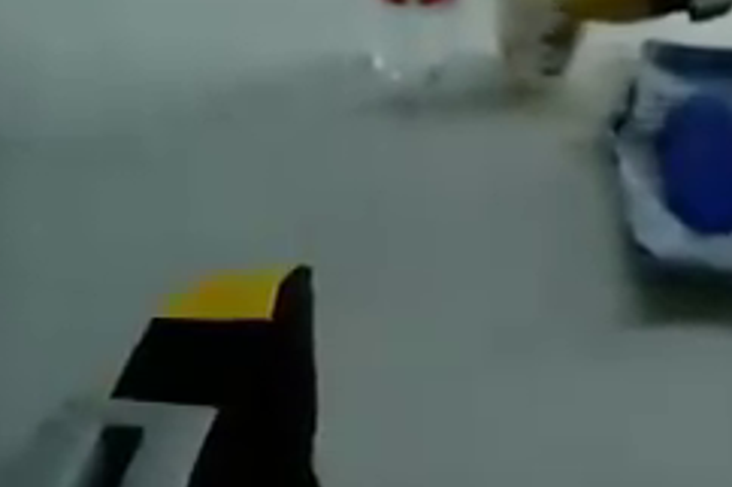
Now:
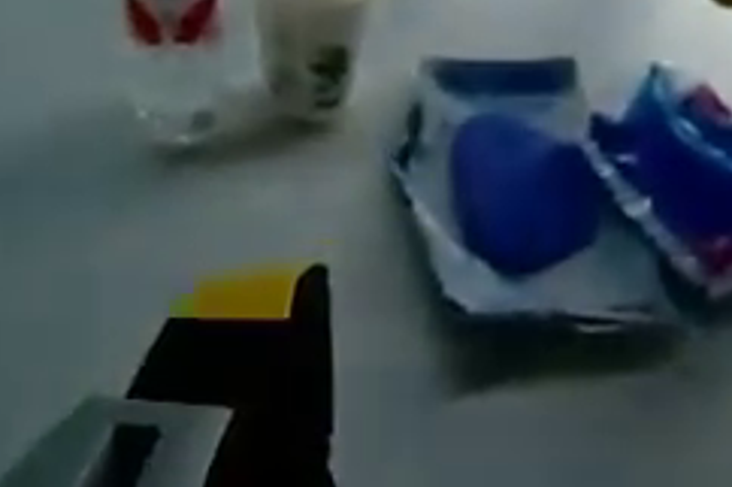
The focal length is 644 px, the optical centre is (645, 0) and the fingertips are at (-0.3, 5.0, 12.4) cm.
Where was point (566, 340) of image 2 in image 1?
out of view
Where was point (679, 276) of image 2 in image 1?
out of view
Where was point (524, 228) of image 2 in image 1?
[718, 195]
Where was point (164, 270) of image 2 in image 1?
[384, 198]
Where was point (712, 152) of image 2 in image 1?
out of view
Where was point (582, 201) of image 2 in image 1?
out of view
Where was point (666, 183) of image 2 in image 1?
out of view
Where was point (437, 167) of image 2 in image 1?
[646, 136]
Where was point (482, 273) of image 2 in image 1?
[674, 229]
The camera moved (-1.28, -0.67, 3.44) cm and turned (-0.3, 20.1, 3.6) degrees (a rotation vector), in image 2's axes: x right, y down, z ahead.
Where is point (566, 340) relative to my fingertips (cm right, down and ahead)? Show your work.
Same point in image 1: out of view, so can't triangulate
Estimated depth ≈ 25.5 cm
Right of the camera ≈ -3.5 cm
Down from the camera ≈ 15.1 cm
Offset = (right, down, depth) - fingertips = (-3.5, 15.1, 25.5) - (-0.3, 5.0, 12.4) = (-3.2, 10.1, 13.1) cm
Between the fingers? no
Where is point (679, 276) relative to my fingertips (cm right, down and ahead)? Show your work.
Same point in image 1: out of view, so can't triangulate
Estimated depth ≈ 31.2 cm
Right of the camera ≈ 1.8 cm
Down from the camera ≈ 14.4 cm
Offset = (right, down, depth) - fingertips = (1.8, 14.4, 31.2) - (-0.3, 5.0, 12.4) = (2.1, 9.4, 18.8) cm
Between the fingers? no
